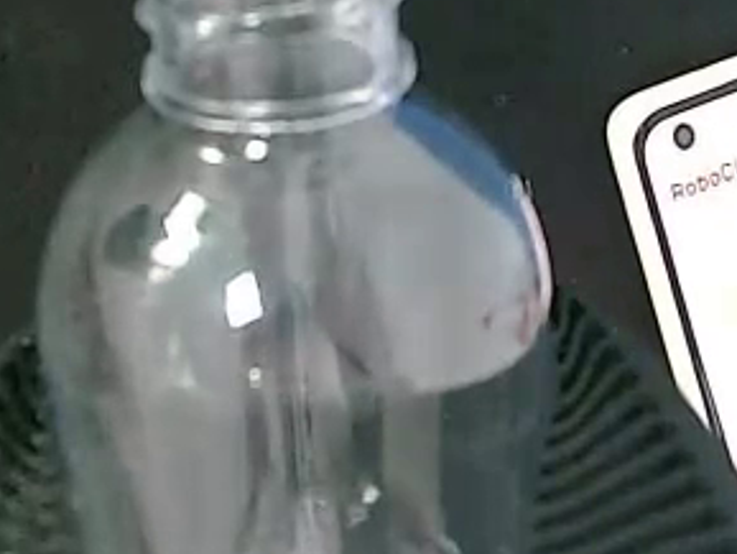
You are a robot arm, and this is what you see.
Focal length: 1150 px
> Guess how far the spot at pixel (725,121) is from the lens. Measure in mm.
222 millimeters
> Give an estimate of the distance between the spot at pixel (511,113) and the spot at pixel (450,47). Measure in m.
0.017 meters
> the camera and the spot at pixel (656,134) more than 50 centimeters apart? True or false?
false
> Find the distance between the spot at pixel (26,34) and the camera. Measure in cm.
18.2 centimeters
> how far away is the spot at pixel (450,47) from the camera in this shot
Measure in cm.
20.4 centimeters
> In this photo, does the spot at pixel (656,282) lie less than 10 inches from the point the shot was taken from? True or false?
true
